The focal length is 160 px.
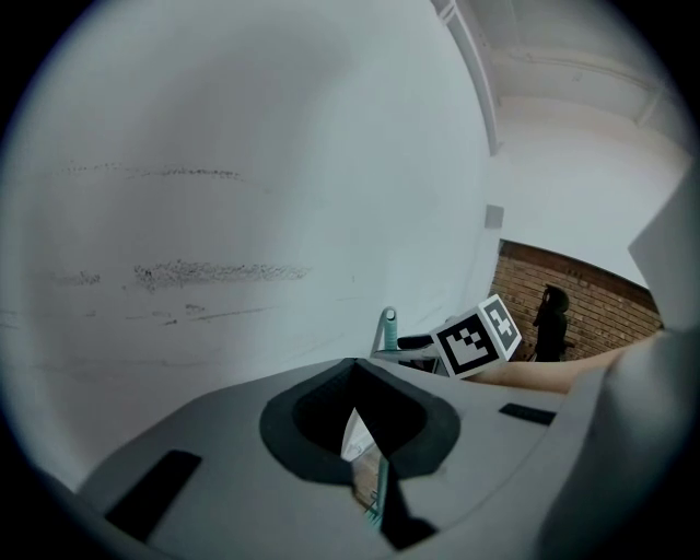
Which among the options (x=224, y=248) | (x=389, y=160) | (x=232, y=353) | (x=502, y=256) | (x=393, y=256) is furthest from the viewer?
(x=502, y=256)

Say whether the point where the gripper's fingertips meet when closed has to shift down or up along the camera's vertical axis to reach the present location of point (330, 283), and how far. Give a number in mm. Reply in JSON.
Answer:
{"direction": "up", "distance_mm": 48}

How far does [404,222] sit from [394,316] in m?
0.17

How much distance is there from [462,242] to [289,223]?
0.73m

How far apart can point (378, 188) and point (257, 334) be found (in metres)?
0.22

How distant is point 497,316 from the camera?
148 mm

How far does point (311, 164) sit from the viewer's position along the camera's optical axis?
0.435 ft

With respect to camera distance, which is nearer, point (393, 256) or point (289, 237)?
point (289, 237)

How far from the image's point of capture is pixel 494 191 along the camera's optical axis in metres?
1.05

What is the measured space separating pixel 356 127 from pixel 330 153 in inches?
2.09

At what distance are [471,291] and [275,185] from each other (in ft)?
5.56

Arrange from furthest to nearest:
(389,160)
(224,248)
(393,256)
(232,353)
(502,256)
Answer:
(502,256) > (393,256) > (389,160) > (232,353) > (224,248)

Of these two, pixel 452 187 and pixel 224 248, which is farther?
pixel 452 187

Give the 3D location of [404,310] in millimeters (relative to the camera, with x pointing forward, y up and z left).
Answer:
(361, -71, -120)

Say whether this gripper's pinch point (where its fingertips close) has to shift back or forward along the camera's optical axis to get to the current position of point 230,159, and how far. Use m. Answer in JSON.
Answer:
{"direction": "back", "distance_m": 0.021}

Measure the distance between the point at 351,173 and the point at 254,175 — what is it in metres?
0.10

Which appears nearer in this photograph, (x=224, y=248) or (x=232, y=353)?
(x=224, y=248)

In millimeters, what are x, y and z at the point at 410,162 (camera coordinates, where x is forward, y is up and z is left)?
(232, 193, -98)

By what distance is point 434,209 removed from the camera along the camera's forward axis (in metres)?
0.34

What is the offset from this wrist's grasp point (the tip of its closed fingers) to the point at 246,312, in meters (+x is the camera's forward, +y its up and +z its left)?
(0.022, 0.023, 0.101)

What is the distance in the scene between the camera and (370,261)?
0.756ft

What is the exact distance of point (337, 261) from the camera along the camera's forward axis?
189mm

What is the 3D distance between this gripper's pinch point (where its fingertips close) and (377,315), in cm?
18.1

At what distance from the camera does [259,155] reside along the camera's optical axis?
0.10 metres

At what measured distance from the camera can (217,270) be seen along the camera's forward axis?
0.351 ft

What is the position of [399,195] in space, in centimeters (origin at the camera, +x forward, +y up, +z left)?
(23.5, 13.0, -7.5)

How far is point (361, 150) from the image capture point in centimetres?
16.3
